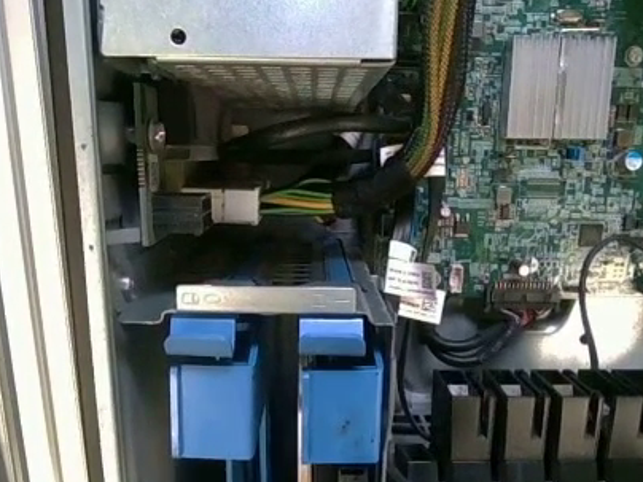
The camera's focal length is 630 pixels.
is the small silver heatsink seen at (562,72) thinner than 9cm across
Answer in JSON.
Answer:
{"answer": true}
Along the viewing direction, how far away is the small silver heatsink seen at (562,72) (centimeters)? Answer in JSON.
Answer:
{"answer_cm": 26.5}
